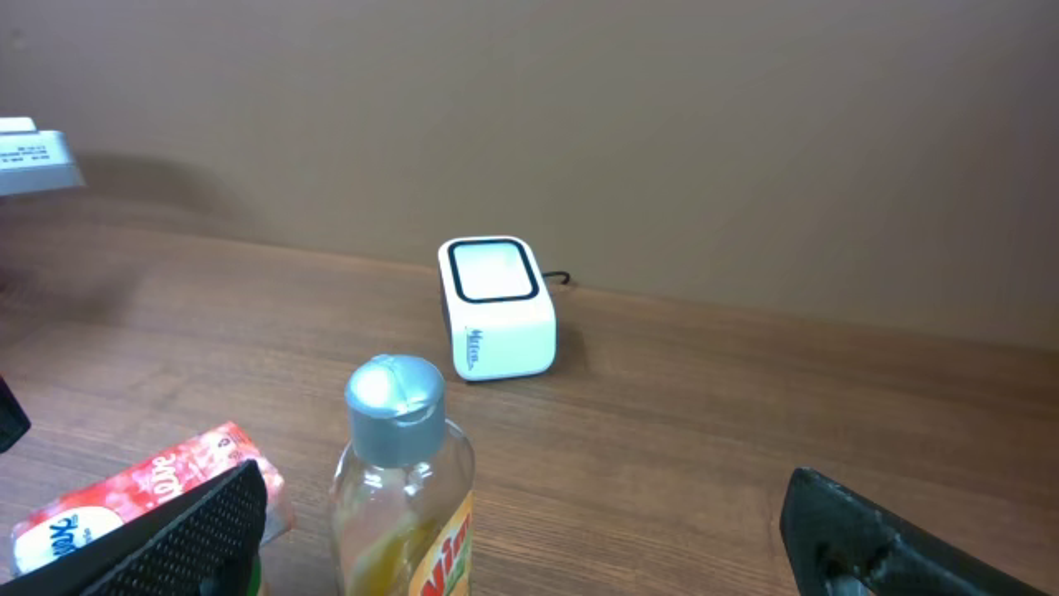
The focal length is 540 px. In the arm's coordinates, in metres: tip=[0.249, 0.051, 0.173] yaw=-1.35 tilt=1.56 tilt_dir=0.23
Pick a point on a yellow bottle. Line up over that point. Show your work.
Yellow bottle: pixel (402, 532)
Going straight down, the gripper lands: below the picture
Gap right in the picture ≈ -0.037 m
Gap up in the picture ≈ 0.054 m
Picture right, in the arm's axes = (cos(yaw), sin(yaw)) = (cos(-1.35), sin(-1.35)) = (0.219, -0.976)
Picture up, in the arm's axes = (-sin(yaw), cos(yaw)) = (0.976, 0.219)
Move = gap right × picture right + gap up × picture up = -0.037 × (0.219, -0.976) + 0.054 × (0.976, 0.219) = (0.045, 0.048) m
Goal = tip + move = (0.249, 0.051) + (0.045, 0.048) = (0.294, 0.099) m
Distance to move = √(0.045² + 0.048²) = 0.066 m
Lined up to begin with (within 0.02 m)? 0.066 ≥ 0.02, so no
